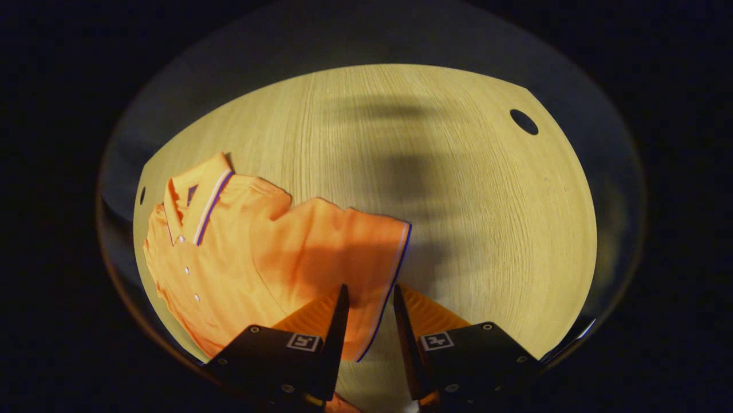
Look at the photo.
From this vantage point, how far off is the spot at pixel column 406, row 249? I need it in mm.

139 millimeters

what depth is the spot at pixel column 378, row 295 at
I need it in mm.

130 millimeters

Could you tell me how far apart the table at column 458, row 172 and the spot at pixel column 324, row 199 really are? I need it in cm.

12.2 centimeters

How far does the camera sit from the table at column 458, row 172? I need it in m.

0.149 meters

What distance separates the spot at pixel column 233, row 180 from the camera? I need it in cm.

15.7 centimeters

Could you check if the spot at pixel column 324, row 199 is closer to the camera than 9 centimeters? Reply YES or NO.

NO

